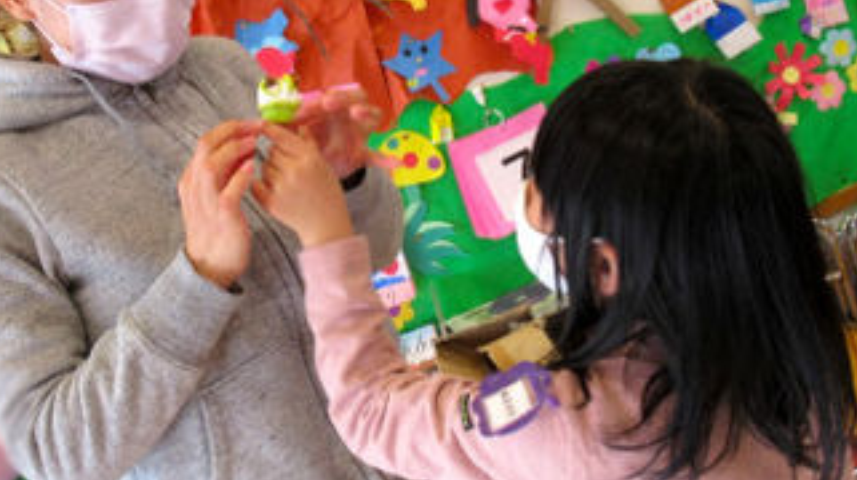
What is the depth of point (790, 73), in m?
2.160
